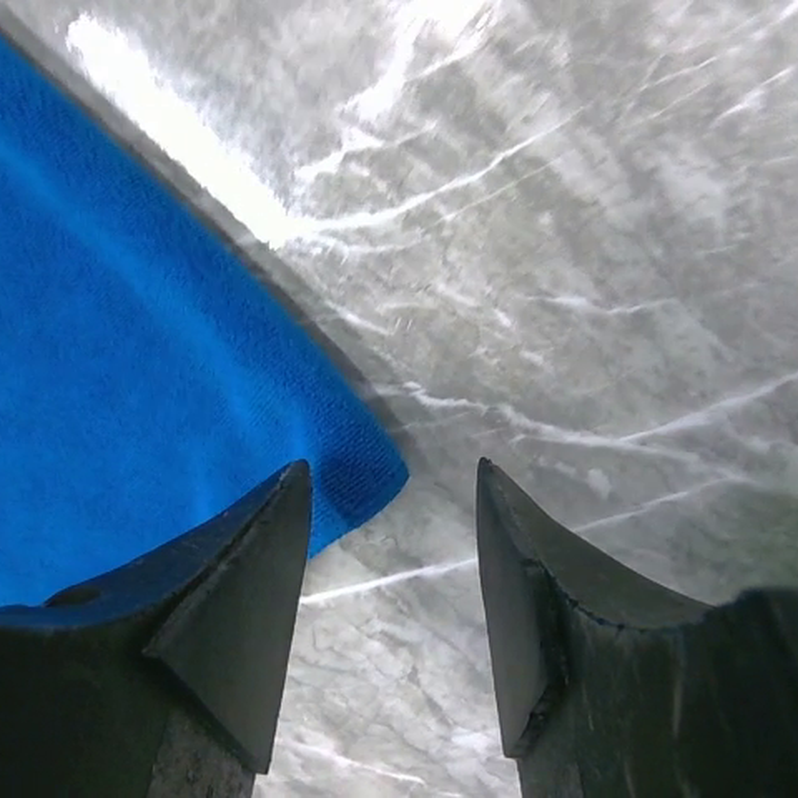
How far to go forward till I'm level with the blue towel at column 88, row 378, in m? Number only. 0.038
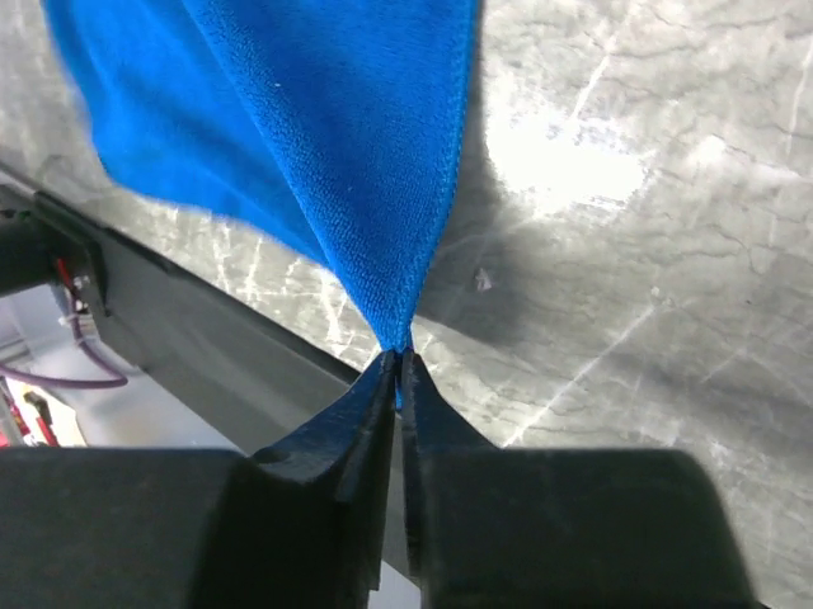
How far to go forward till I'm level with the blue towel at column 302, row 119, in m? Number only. 0.079
